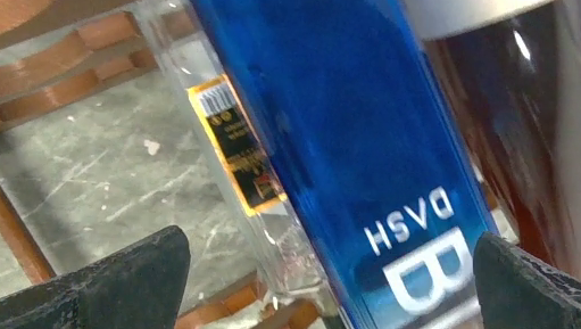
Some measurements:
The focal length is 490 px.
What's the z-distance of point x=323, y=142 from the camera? Its depth is about 5.8 inches.
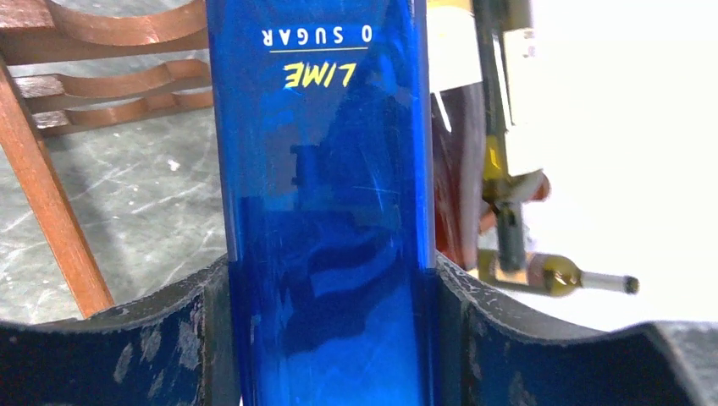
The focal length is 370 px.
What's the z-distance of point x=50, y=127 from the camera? Its depth is about 12.9 inches.
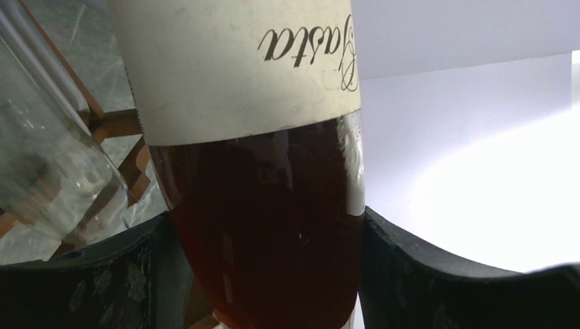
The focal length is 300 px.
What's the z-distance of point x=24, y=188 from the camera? Its depth is about 6.4 inches.
